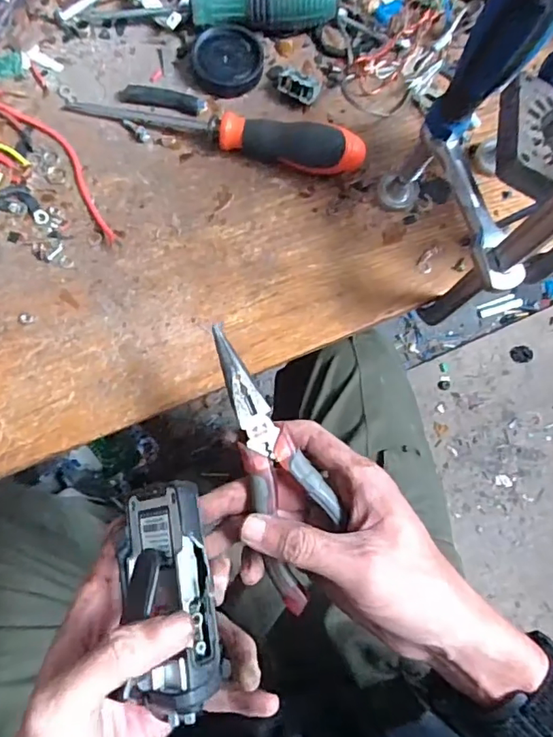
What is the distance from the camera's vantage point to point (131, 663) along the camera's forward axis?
0.704 ft

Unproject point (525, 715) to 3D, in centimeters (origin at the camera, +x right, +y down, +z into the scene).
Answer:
(12.9, 17.9, 27.0)

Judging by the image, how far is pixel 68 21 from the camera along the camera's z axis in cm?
39.8

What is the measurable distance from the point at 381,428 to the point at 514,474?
0.67 m

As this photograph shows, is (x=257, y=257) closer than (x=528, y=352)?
Yes

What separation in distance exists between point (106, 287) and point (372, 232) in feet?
0.63

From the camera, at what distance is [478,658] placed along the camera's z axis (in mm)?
267

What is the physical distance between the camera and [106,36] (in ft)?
1.32

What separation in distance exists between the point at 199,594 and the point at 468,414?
0.92 metres

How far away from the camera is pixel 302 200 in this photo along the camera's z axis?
14.95 inches

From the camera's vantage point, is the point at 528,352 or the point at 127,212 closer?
the point at 127,212

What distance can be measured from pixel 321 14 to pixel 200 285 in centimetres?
22.3

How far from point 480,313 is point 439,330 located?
103mm

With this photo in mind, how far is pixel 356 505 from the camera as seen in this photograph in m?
0.28

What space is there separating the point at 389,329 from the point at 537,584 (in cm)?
56.6

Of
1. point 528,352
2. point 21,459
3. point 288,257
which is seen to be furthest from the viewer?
point 528,352

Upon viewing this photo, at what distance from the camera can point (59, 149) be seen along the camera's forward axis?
378 millimetres

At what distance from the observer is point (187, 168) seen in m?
0.38

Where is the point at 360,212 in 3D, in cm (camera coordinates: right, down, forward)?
(6.1, -11.3, 38.0)

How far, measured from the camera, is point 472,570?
97.2 centimetres

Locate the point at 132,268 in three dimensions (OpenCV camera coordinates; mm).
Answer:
(-101, -70, 364)

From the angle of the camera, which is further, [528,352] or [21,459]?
[528,352]

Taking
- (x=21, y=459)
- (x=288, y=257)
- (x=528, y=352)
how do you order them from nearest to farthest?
(x=21, y=459) < (x=288, y=257) < (x=528, y=352)
